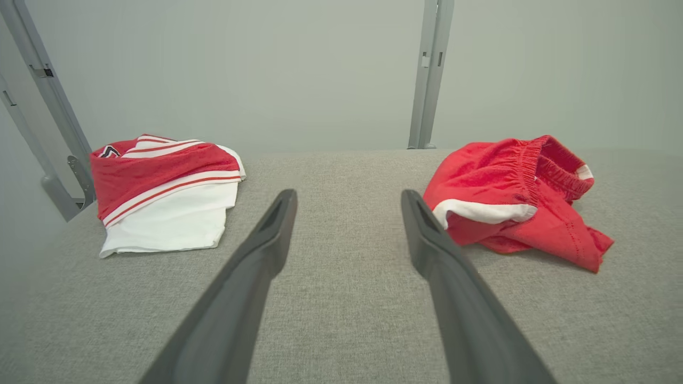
Query: Find the real distance, not the image one, between point (624, 242) and the garment at (512, 197). Measure in m. Return JSON.
Result: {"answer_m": 0.153}
Query: How far apart are point (269, 16) and point (419, 291) in real space, point to point? Measure in m. Return JSON.
Result: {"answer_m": 0.601}
Query: Camera-to-garment at (512, 197) range? Measure in m. Return JSON.
Result: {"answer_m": 0.218}
